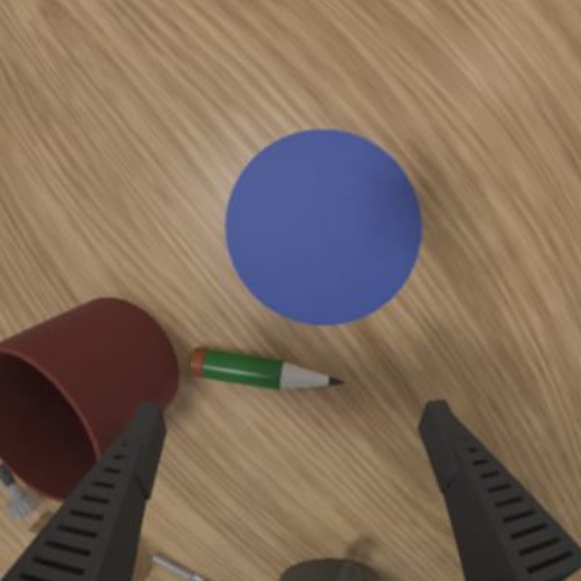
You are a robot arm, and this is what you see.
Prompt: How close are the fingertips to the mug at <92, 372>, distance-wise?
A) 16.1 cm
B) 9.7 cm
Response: B) 9.7 cm

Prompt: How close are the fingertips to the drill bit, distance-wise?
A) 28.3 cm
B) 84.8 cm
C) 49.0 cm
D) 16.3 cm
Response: A) 28.3 cm

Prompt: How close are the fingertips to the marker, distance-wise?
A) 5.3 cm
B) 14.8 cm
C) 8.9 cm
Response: C) 8.9 cm

